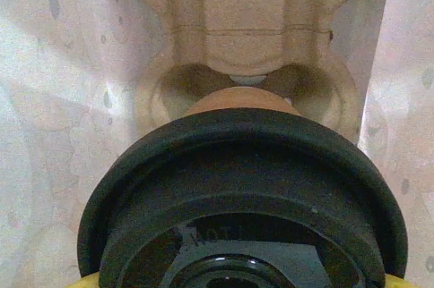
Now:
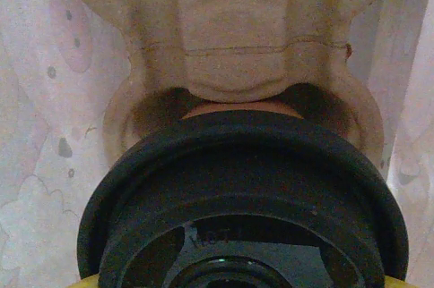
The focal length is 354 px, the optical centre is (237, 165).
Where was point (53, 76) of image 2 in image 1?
[103, 43]
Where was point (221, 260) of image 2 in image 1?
moved
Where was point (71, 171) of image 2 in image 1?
[111, 121]
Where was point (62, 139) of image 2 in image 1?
[107, 94]
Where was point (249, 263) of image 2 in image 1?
moved
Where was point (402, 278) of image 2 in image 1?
on the gripper
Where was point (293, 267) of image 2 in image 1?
moved
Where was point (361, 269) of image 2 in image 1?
on the gripper
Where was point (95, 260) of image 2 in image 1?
on the gripper
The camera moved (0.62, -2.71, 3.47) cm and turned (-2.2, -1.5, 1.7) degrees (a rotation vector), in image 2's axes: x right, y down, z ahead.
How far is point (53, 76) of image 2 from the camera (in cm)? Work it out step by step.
Match in image 1: (103, 43)
Lens distortion: small
With the camera's turn undone = (103, 43) rotated by (2.2, 1.5, -1.7) degrees = (108, 33)
Disparity in x = 108 - 53 = 55 px
Pixels from centre = 108 - 237 = -129 px
Depth = (focal length × move right - pixels from centre × move ahead) / disparity = (354 × 0.62 - (-129) × 3.47) / 55 = (219.48 - (-447.63)) / 55 = 667.11 / 55 = 12.1 cm
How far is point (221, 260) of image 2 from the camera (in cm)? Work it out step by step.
Match in image 1: it moved, so can't triangulate
Depth ≈ 7.4 cm
